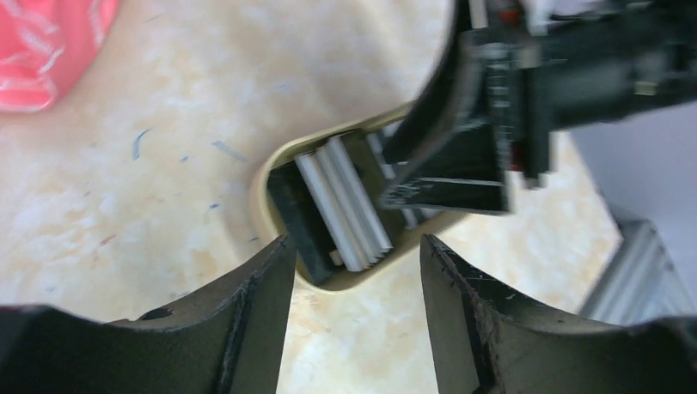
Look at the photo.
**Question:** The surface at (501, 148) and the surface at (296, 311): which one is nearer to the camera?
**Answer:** The surface at (501, 148)

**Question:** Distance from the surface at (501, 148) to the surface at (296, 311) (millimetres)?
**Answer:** 172 millimeters

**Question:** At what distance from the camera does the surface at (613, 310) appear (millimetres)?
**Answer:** 435 millimeters

